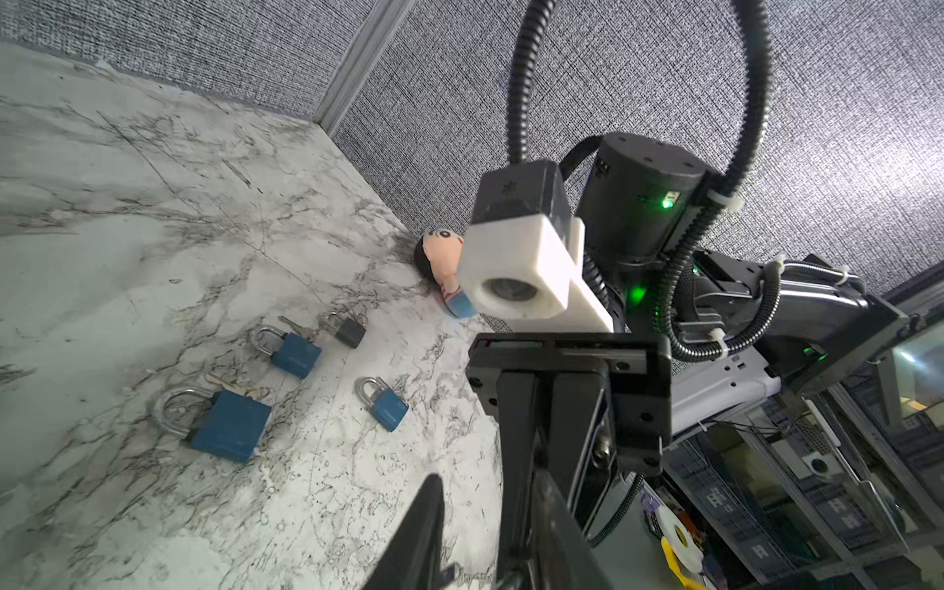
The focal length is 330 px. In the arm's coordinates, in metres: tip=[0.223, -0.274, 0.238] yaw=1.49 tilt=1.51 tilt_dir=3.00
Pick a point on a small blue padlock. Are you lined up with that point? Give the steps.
Small blue padlock: pixel (296, 357)
Going straight down, the gripper lands: below the image
Gap right in the image ≈ -0.051 m
Gap up in the image ≈ 0.203 m
Image right, in the arm's axes = (cos(yaw), sin(yaw)) = (cos(1.49), sin(1.49)) = (0.081, 0.997)
Image up, in the arm's axes = (-sin(yaw), cos(yaw)) = (-0.997, 0.081)
Move = gap right × image right + gap up × image up = -0.051 × (0.081, 0.997) + 0.203 × (-0.997, 0.081) = (-0.207, -0.034) m
Goal = tip + move = (0.223, -0.274) + (-0.207, -0.034) = (0.016, -0.308) m
Length of the move = √((-0.207)² + (-0.034)²) = 0.210 m
Lined up (within 0.02 m)? 0.210 ≥ 0.02, so no
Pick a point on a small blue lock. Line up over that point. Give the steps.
Small blue lock: pixel (388, 408)
Going straight down, the gripper lands: below the image
Gap right in the image ≈ 0.058 m
Gap up in the image ≈ 0.208 m
Image right, in the arm's axes = (cos(yaw), sin(yaw)) = (cos(1.49), sin(1.49)) = (0.081, 0.997)
Image up, in the arm's axes = (-sin(yaw), cos(yaw)) = (-0.997, 0.081)
Move = gap right × image right + gap up × image up = 0.058 × (0.081, 0.997) + 0.208 × (-0.997, 0.081) = (-0.203, 0.075) m
Goal = tip + move = (0.223, -0.274) + (-0.203, 0.075) = (0.020, -0.199) m
Length of the move = √((-0.203)² + 0.075²) = 0.216 m
Already lined up (within 0.02 m)? 0.216 ≥ 0.02, so no
